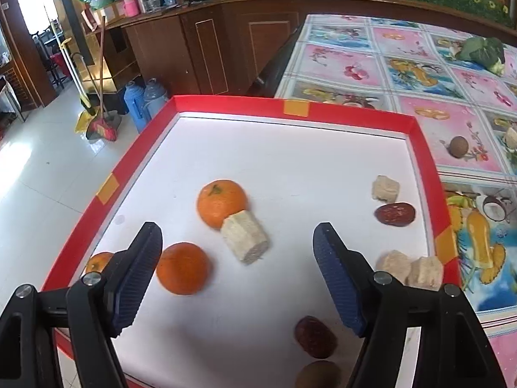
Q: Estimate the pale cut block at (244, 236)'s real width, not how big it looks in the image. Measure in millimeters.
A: approx. 24 mm
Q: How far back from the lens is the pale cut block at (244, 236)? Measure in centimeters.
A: approx. 14.9 cm
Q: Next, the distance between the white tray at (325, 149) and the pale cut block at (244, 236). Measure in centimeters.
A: approx. 12.3 cm
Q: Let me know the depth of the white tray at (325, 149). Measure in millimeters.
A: approx. 230 mm
